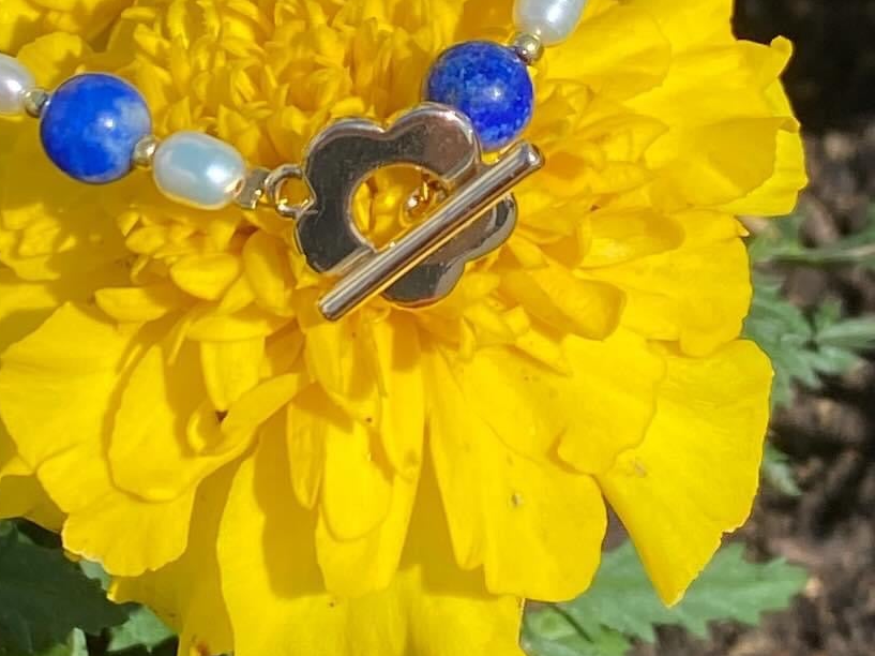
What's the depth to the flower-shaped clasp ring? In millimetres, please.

Seen from the camera, the flower-shaped clasp ring lies at a depth of 198 millimetres.

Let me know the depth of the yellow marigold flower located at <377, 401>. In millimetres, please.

In camera coordinates, the yellow marigold flower located at <377, 401> has a depth of 198 millimetres.

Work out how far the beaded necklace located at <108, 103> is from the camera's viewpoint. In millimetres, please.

Looking through the camera, the beaded necklace located at <108, 103> is about 206 millimetres away.

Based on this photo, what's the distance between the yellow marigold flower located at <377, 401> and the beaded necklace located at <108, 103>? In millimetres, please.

The distance separating the yellow marigold flower located at <377, 401> and the beaded necklace located at <108, 103> is roughly 28 millimetres.

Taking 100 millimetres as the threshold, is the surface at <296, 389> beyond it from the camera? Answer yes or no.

yes

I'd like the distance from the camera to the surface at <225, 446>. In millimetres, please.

The distance from the camera to the surface at <225, 446> is 198 millimetres.

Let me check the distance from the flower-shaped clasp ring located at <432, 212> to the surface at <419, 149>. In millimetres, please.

In the real scene, the flower-shaped clasp ring located at <432, 212> and the surface at <419, 149> are separated by 4 millimetres, point to point.

